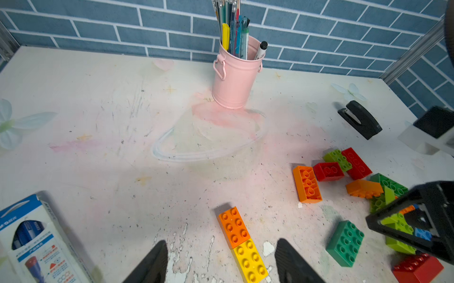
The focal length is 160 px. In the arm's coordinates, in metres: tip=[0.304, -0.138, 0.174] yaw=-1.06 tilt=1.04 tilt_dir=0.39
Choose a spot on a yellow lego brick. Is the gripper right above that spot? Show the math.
Yellow lego brick: pixel (251, 265)
Going straight down, the gripper lands at: (198, 251)
Error right in the picture: about 0.073 m
Error up in the picture: about -0.017 m
Picture right, in the arm's axes = (cos(yaw), sin(yaw)) = (cos(-1.06), sin(-1.06)) = (0.489, -0.872)
Picture up, in the arm's axes = (-sin(yaw), cos(yaw)) = (0.872, 0.489)
Move = error right * picture right + error up * picture up = 0.073 * (0.489, -0.872) + (-0.017) * (0.872, 0.489) = (0.021, -0.072) m
New position = tip + move = (0.304, -0.138) + (0.021, -0.072) = (0.325, -0.210) m
Distance to move = sqrt(0.021^2 + (-0.072)^2) = 0.075 m
Lined up (within 0.02 m)? 0.075 >= 0.02, so no
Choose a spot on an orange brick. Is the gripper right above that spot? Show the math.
Orange brick: pixel (235, 232)
Going straight down, the gripper lands at: (198, 251)
Error right in the picture: about 0.052 m
Error up in the picture: about 0.023 m
Picture right, in the arm's axes = (cos(yaw), sin(yaw)) = (cos(-1.06), sin(-1.06)) = (0.489, -0.872)
Picture up, in the arm's axes = (-sin(yaw), cos(yaw)) = (0.872, 0.489)
Move = error right * picture right + error up * picture up = 0.052 * (0.489, -0.872) + 0.023 * (0.872, 0.489) = (0.045, -0.034) m
New position = tip + move = (0.304, -0.138) + (0.045, -0.034) = (0.349, -0.172) m
Distance to move = sqrt(0.045^2 + (-0.034)^2) = 0.056 m
Lined up (within 0.02 m)? 0.056 >= 0.02, so no
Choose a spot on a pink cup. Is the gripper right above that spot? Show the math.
Pink cup: pixel (237, 71)
Going straight down, the gripper lands at: (198, 251)
Error right in the picture: about 0.047 m
Error up in the picture: about 0.282 m
Picture right, in the arm's axes = (cos(yaw), sin(yaw)) = (cos(-1.06), sin(-1.06)) = (0.489, -0.872)
Picture up, in the arm's axes = (-sin(yaw), cos(yaw)) = (0.872, 0.489)
Move = error right * picture right + error up * picture up = 0.047 * (0.489, -0.872) + 0.282 * (0.872, 0.489) = (0.269, 0.097) m
New position = tip + move = (0.304, -0.138) + (0.269, 0.097) = (0.573, -0.041) m
Distance to move = sqrt(0.269^2 + 0.097^2) = 0.286 m
Lined up (within 0.02 m)? 0.286 >= 0.02, so no
